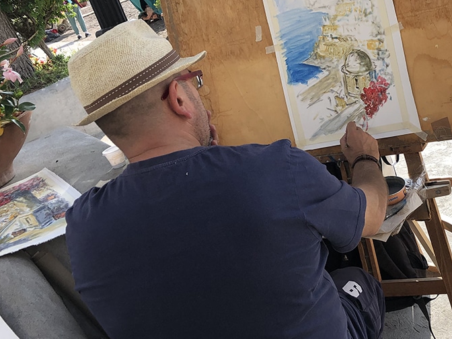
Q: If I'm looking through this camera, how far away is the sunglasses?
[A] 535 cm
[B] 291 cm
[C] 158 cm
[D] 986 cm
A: C
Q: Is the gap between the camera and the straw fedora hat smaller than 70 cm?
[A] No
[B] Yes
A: A
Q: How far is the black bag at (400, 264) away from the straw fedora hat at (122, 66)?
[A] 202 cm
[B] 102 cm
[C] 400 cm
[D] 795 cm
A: B
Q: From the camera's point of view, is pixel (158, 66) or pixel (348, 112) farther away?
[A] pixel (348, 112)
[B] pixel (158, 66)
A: A
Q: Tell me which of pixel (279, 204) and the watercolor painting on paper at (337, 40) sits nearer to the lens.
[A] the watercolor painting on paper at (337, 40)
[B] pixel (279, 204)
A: B
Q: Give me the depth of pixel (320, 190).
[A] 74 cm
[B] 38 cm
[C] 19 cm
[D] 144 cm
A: D
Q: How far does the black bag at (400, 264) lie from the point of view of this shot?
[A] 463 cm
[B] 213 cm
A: B
